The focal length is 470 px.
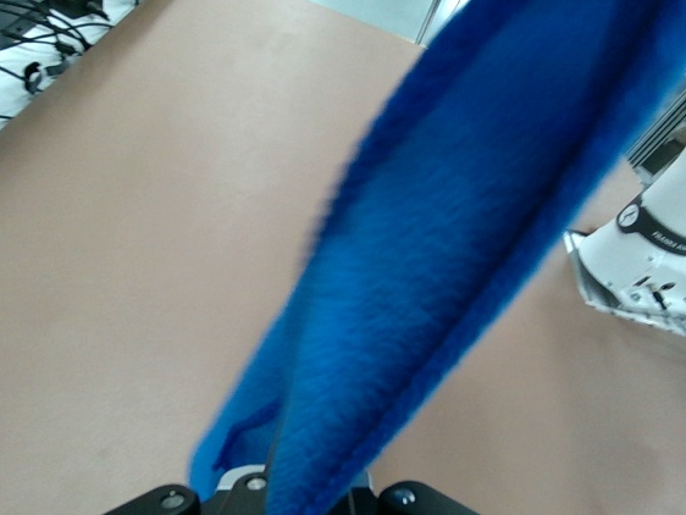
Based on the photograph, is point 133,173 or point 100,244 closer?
point 100,244

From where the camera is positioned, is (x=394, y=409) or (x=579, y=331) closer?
(x=394, y=409)

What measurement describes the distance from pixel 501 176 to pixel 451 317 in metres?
0.035

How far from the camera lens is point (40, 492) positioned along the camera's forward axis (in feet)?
1.299

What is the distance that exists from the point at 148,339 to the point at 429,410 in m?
0.339

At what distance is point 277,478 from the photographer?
0.117m

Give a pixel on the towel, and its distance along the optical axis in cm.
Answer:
[453,252], 11.6 cm

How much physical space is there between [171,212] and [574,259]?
705 mm

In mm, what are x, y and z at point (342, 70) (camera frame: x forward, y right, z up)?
(1079, -2, 425)

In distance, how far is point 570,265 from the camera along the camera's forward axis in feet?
2.835

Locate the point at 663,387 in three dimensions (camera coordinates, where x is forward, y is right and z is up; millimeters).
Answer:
(728, 493, -200)

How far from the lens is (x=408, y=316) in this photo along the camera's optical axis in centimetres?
11.7

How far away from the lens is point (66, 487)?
1.328ft

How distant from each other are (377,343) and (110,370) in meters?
0.454

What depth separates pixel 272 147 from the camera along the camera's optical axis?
2.665ft

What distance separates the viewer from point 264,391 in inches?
7.69

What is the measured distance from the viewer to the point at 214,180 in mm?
716

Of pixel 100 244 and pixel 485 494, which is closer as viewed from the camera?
pixel 485 494
